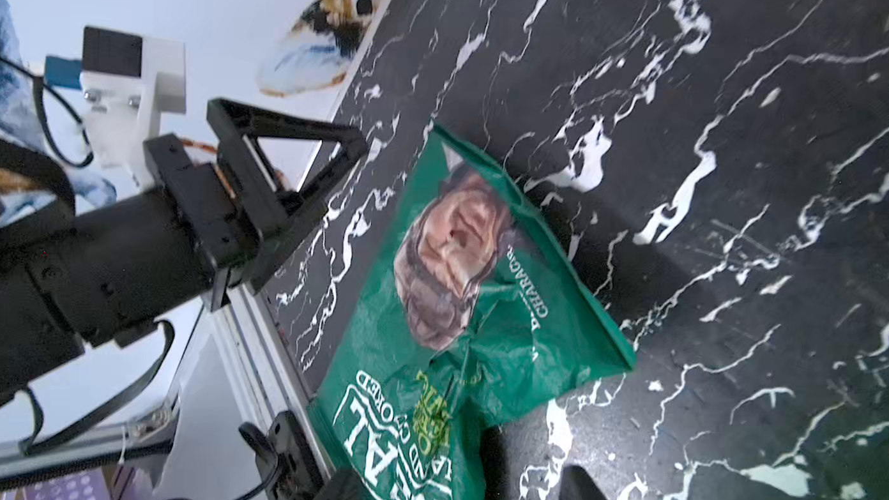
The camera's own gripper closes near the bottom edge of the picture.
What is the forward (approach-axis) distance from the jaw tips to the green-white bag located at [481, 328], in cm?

12.3 cm

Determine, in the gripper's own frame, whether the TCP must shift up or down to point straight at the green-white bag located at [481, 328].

down

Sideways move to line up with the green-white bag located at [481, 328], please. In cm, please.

0.9 cm to the right

